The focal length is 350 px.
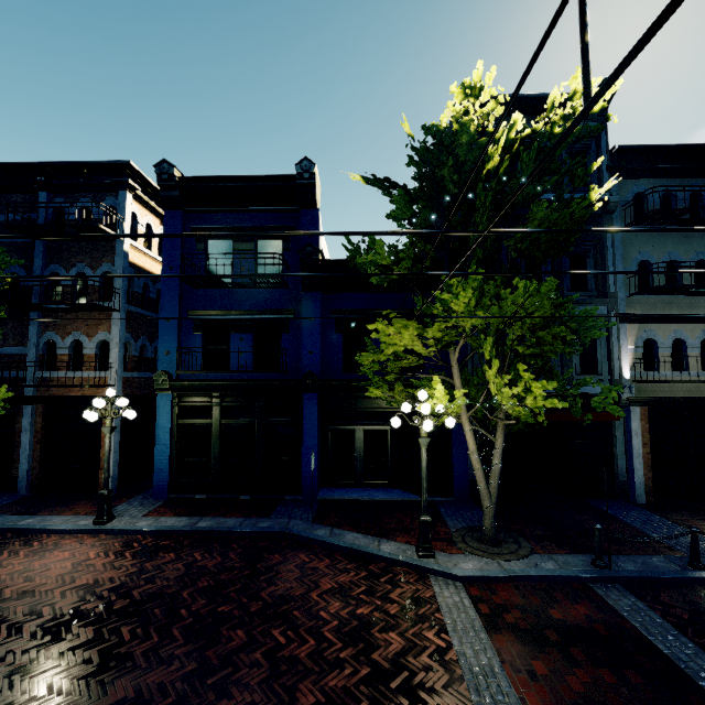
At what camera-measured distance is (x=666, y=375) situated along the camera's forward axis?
12125 millimetres

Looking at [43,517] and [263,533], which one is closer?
[263,533]

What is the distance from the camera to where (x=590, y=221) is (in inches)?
503

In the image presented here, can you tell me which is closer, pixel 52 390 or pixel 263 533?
pixel 263 533

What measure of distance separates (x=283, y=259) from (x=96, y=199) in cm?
787

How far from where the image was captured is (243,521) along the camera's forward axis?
9.85 m

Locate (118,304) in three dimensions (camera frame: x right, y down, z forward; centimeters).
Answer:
(-839, -172, 1264)

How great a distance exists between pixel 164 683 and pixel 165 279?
1119 centimetres

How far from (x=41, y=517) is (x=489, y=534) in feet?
40.7

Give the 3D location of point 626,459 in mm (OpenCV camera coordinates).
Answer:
(9179, 3602, 11820)

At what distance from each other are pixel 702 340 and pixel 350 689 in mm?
15378

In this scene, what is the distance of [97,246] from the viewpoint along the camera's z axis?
13000mm

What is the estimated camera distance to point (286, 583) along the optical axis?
280 inches

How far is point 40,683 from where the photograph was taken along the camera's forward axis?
4.77m

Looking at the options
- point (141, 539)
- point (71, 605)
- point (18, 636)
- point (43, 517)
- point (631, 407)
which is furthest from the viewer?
point (631, 407)

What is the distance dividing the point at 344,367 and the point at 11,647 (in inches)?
371

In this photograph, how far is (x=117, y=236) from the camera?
2.46 meters

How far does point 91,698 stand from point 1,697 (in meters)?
1.18

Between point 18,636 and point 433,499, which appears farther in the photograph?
point 433,499

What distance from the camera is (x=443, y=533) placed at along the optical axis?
29.9ft

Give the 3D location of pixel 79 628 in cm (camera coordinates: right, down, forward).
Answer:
(-450, 455, 582)

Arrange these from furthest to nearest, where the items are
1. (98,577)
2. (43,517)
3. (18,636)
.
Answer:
(43,517)
(98,577)
(18,636)

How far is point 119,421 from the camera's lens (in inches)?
495
